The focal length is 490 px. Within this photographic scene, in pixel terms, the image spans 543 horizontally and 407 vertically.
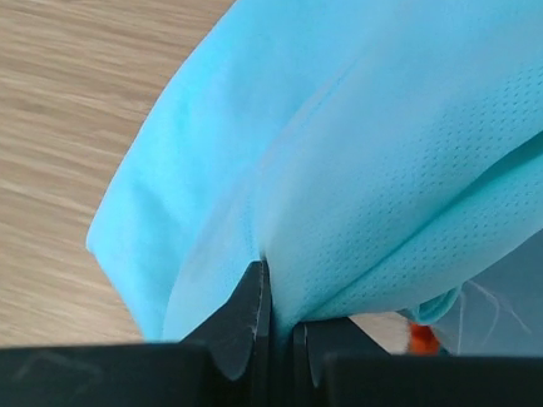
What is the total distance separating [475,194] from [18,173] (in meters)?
0.285

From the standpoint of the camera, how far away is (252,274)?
0.417 feet

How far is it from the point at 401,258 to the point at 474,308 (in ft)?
0.566

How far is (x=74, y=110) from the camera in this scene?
0.990 ft

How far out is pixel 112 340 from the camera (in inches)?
11.89

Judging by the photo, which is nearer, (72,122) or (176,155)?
(176,155)

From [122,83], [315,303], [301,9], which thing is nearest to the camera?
[315,303]

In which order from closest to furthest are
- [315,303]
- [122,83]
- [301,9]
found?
[315,303] → [301,9] → [122,83]

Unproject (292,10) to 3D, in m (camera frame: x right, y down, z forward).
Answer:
(0.011, -0.101, 0.258)

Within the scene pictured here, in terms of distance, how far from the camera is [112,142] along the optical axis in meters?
0.297

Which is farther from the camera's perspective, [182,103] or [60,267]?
[60,267]

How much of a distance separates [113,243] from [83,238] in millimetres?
36

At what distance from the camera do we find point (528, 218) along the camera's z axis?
115 millimetres

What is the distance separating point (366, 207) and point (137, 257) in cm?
19.0

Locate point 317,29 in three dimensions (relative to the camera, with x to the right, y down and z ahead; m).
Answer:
(0.024, -0.090, 0.253)

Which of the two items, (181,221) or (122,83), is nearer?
(181,221)

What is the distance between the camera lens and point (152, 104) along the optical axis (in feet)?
0.956

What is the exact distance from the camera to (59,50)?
0.992 ft

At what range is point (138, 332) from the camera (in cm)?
29.8

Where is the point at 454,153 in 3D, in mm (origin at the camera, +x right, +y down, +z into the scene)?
(42, -11, 110)

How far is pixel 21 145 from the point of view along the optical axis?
310 millimetres

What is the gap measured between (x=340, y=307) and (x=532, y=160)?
6.1cm

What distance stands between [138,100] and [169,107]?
3.5cm
